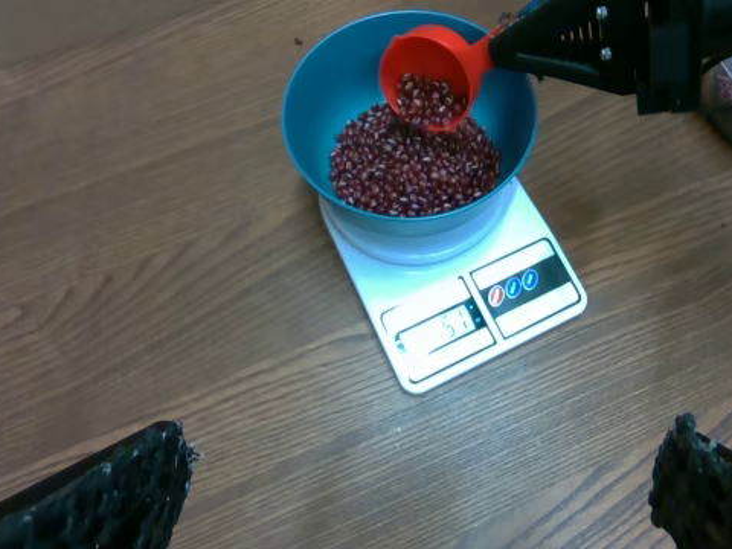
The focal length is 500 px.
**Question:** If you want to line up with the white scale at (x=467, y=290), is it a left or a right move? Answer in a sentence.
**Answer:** Relative to the end effector, the white scale at (x=467, y=290) falls on the right.

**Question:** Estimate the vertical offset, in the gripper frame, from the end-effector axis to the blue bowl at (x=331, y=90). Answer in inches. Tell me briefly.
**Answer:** The gripper should go 1.4 inches up.

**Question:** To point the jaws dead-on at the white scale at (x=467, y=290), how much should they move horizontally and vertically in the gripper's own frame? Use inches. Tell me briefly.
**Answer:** You'd move 1.1 inches right and 3.9 inches down.

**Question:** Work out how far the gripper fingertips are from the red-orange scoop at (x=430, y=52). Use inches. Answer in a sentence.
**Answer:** The distance separating the red-orange scoop at (x=430, y=52) from the fingertips is 10.4 inches.

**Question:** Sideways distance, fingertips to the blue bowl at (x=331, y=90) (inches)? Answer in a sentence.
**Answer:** The left/right gap between the gripper fingers and the blue bowl at (x=331, y=90) measures 2.9 inches left.

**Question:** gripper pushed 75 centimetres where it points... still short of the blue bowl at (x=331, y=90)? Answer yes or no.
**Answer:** no

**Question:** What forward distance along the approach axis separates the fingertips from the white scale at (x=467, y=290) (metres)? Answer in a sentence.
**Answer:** The forward distance from the fingertips along the tool axis to the white scale at (x=467, y=290) is 0.253 metres.

